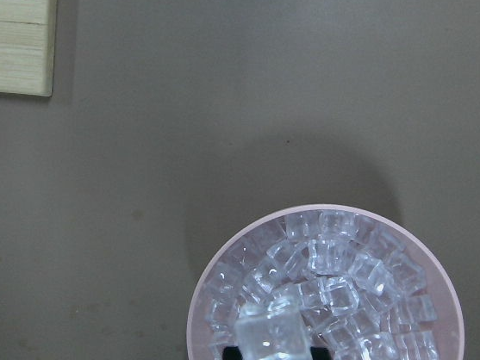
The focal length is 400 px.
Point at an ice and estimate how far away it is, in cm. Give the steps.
Pixel: (272, 334)
Edge pixels: (237, 344), (305, 327)
Span in the image = sqrt((305 - 237)^2 + (344 - 327)^2) = 70 px
True span ≈ 2.7 cm
Distance = focal length * true span / span in the image = 400 * 2.7 / 70 = 15.4 cm
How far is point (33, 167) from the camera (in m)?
0.390
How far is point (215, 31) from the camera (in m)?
0.369
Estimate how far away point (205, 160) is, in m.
0.379
